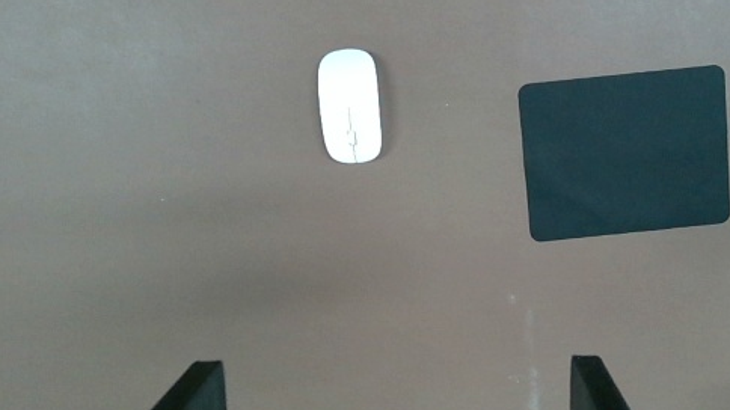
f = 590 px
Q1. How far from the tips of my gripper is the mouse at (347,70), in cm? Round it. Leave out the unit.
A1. 44

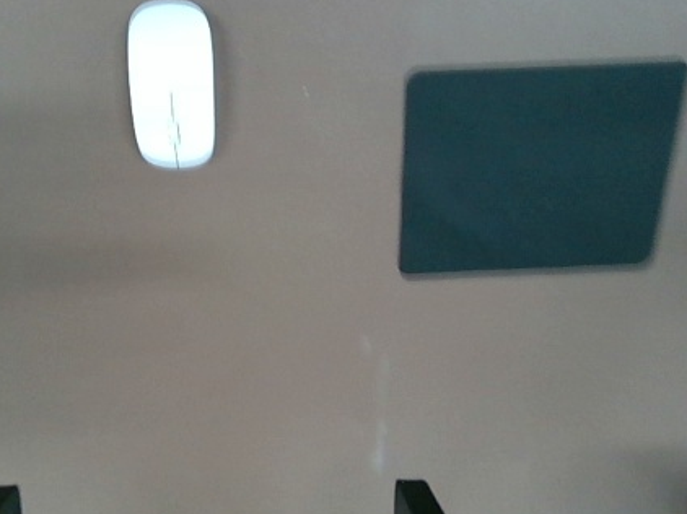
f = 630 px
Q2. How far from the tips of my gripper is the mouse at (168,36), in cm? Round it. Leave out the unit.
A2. 34

